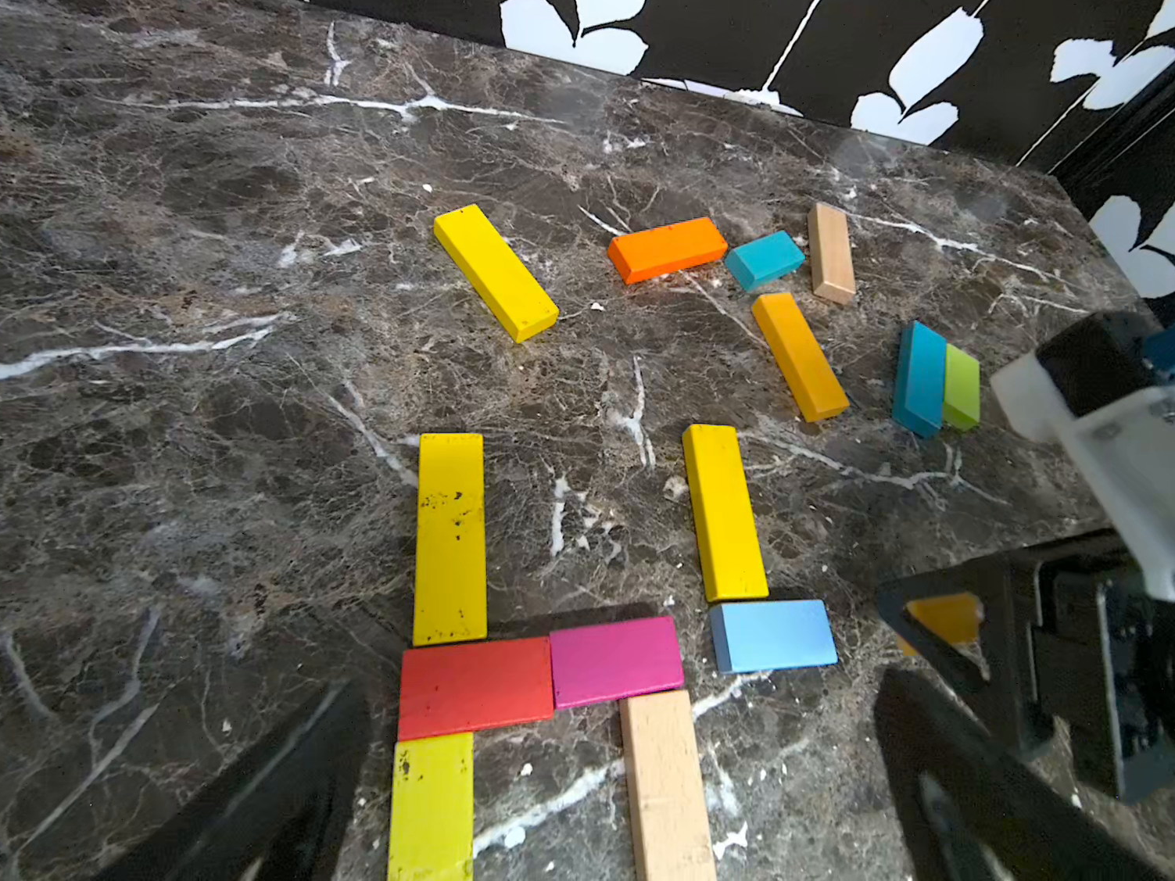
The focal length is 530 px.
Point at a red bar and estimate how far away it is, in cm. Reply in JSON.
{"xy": [475, 686], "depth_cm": 21.3}
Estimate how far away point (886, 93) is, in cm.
58.4
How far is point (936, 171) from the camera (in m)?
0.583
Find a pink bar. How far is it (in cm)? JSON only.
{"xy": [615, 663], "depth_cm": 23.3}
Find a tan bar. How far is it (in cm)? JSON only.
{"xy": [666, 786], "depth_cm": 21.7}
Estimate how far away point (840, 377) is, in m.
0.382
